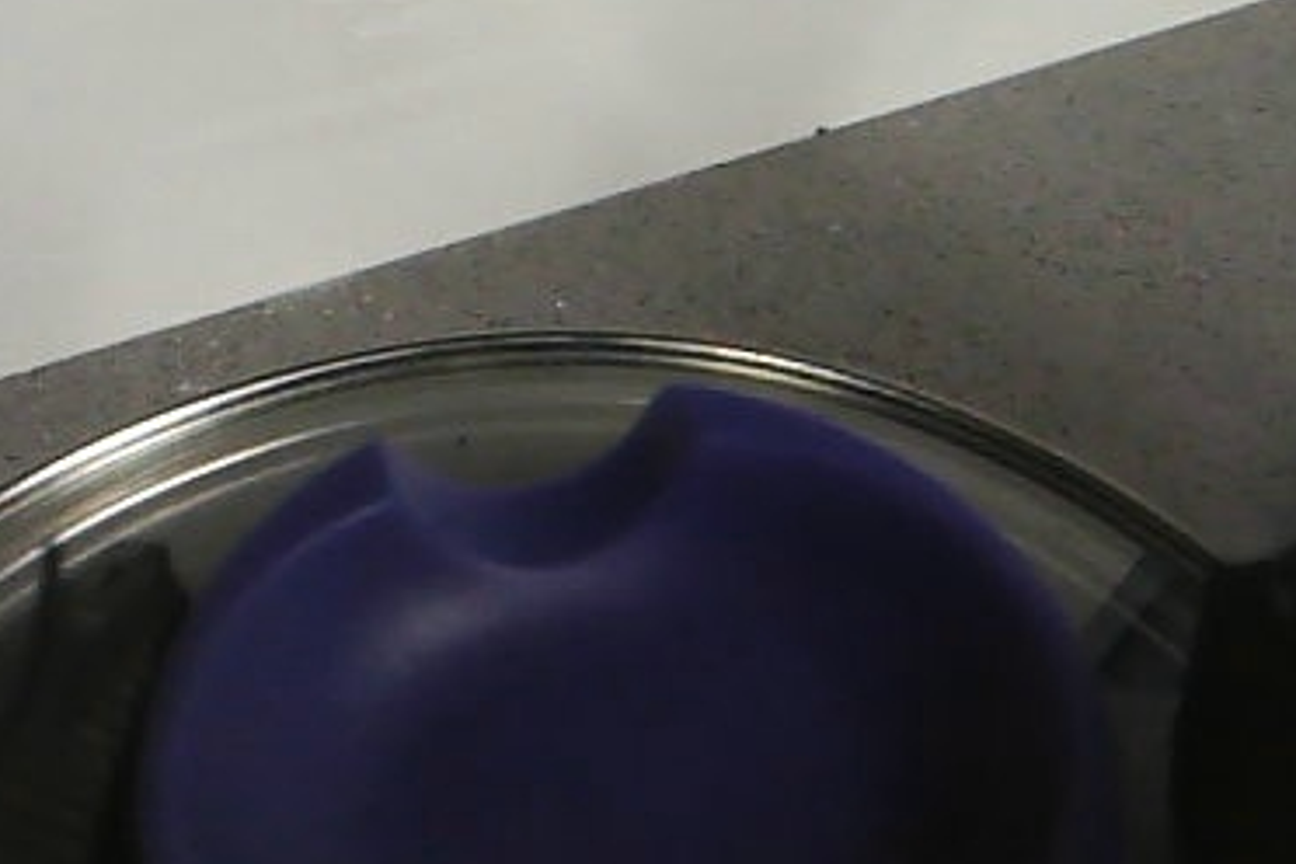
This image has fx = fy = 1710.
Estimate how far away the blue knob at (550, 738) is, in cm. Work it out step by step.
Real size: about 5.6 cm
Edge pixels: (151, 738), (1106, 738)
Size in pixels = 1106 - 151 = 955 px
Distance = focal length * real size / size in pixels = 1710 * 5.6 / 955 = 10.0 cm
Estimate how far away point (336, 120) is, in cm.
40.7
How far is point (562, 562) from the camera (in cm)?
11.2
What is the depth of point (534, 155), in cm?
45.1
